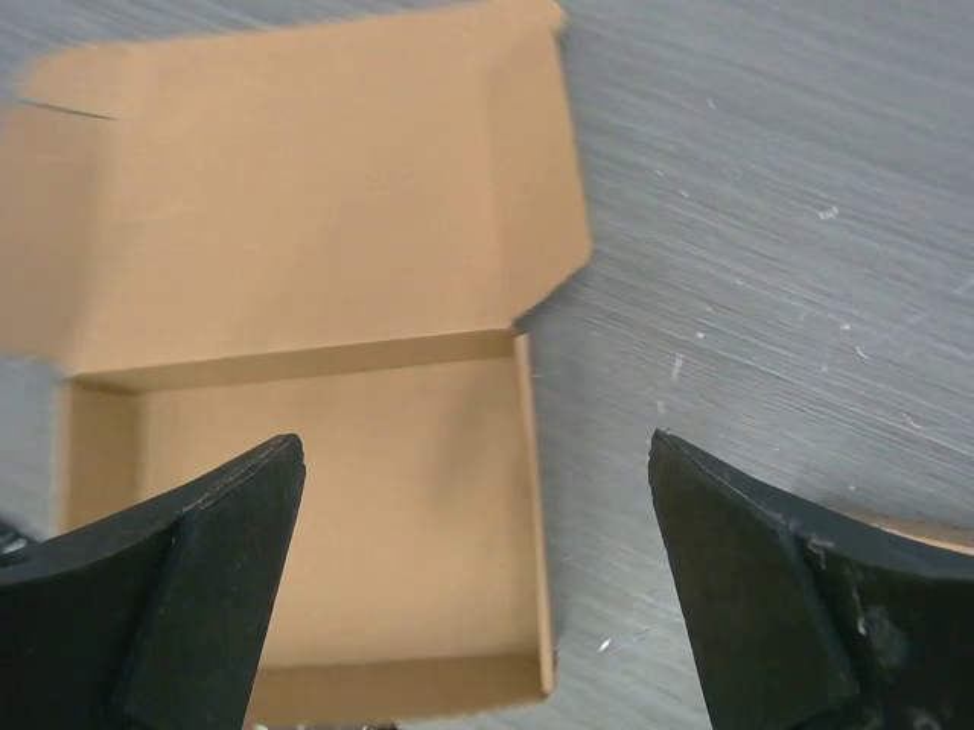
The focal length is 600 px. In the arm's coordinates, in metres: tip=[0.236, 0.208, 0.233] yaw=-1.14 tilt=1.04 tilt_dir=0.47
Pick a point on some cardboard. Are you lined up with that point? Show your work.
Cardboard: at (279, 231)
Spot straight below the gripper: (505, 460)
Offset right in the image ≈ -0.123 m
Offset up in the image ≈ 0.127 m
Image right, in the arm's axes = (cos(yaw), sin(yaw)) = (cos(-1.14), sin(-1.14)) = (0.418, -0.909)
Image up, in the arm's axes = (-sin(yaw), cos(yaw)) = (0.909, 0.418)
Move = offset right × image right + offset up × image up = -0.123 × (0.418, -0.909) + 0.127 × (0.909, 0.418) = (0.064, 0.165) m
Target = tip + move = (0.236, 0.208) + (0.064, 0.165) = (0.300, 0.373) m
Length of the move = √(0.064² + 0.165²) = 0.177 m
Lined up (within 0.02 m)? 0.177 ≥ 0.02, so no
